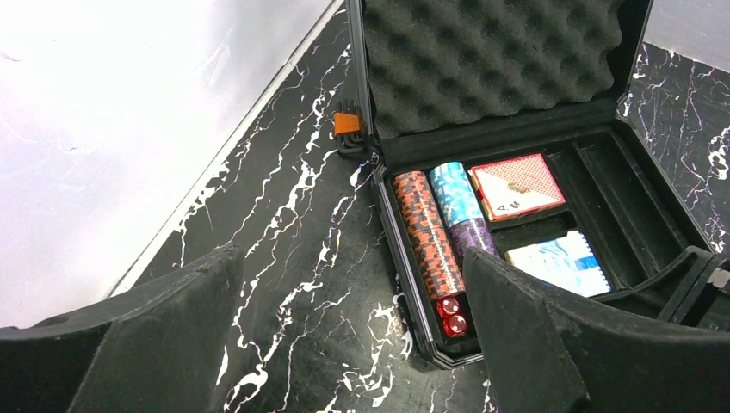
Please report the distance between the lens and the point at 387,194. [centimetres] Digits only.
39.9
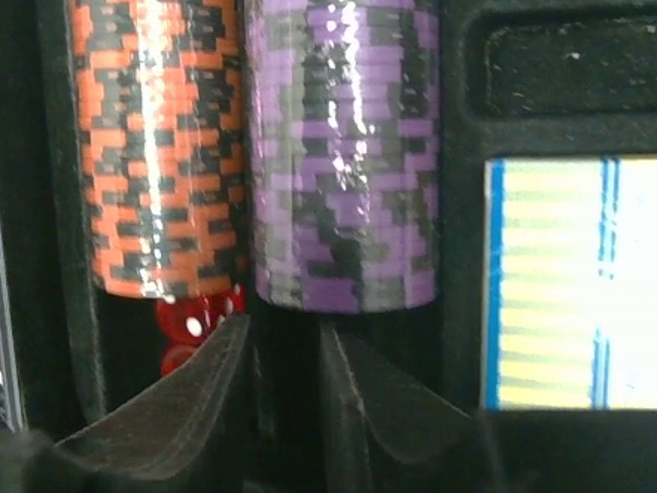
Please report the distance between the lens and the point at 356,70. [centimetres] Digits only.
11.8
